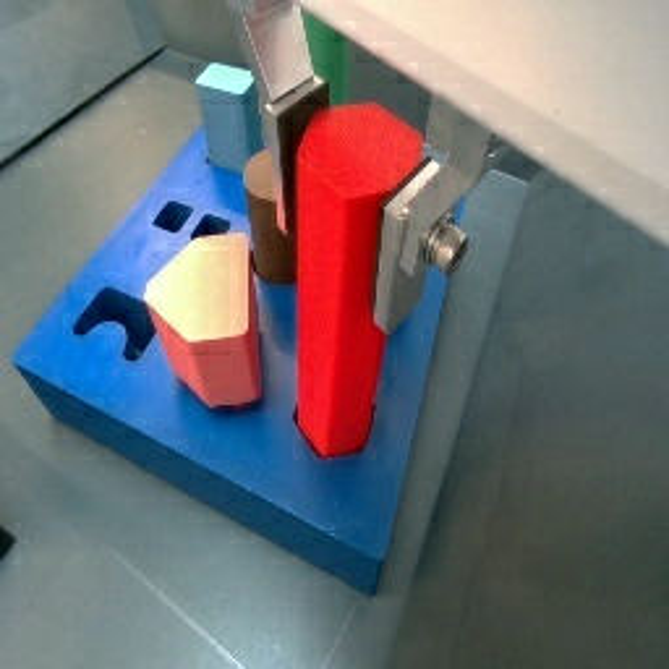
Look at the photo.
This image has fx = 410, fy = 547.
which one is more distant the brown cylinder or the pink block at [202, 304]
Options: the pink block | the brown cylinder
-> the brown cylinder
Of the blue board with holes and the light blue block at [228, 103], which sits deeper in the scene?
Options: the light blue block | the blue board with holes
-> the light blue block
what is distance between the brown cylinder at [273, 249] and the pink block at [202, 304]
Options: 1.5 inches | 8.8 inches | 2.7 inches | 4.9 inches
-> 2.7 inches
